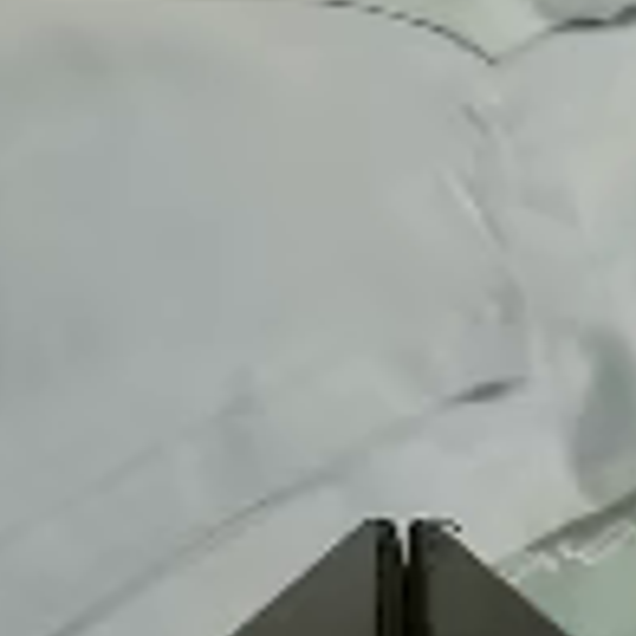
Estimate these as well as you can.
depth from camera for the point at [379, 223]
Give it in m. 0.385 meters.
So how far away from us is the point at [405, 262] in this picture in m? 0.391 meters.
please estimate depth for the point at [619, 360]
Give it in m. 0.433 meters.
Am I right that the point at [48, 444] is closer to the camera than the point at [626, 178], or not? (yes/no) Yes.
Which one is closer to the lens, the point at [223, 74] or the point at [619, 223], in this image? The point at [223, 74].
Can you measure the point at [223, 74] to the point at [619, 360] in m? 0.146 meters.
